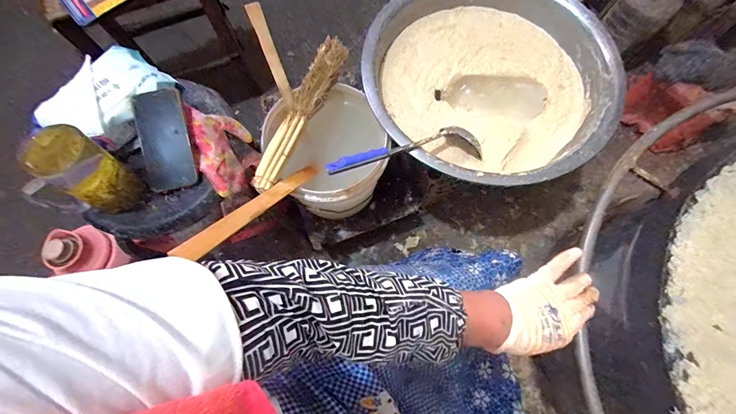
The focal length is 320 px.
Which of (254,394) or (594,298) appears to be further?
(594,298)

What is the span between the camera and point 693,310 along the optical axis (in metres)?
0.40

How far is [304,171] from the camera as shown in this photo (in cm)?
64.2

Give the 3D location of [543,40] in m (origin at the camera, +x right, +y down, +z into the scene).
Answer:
(0.417, -0.396, 0.770)

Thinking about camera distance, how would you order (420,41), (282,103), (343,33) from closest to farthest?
(282,103) → (420,41) → (343,33)

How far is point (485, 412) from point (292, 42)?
1244 millimetres

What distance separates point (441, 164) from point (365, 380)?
0.39m

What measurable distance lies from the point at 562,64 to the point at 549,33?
0.291 feet

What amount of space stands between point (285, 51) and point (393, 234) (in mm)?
793

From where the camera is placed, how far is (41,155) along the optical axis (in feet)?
1.41

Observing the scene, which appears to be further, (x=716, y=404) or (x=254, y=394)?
(x=716, y=404)

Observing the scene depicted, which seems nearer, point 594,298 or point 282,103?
point 594,298

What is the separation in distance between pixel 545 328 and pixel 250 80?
3.395 feet

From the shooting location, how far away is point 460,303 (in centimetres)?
34.0

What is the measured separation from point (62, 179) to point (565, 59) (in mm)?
981

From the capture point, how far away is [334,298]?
0.907ft

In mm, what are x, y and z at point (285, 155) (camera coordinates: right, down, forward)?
(-152, -94, 594)

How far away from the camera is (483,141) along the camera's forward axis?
0.70m

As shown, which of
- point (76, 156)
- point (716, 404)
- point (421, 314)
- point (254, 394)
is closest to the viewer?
point (254, 394)

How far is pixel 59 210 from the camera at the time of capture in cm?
47.2

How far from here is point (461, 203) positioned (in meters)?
0.99

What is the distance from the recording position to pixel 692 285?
40.5 centimetres

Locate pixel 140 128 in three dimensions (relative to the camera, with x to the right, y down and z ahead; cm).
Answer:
(-37.7, -13.1, 53.6)
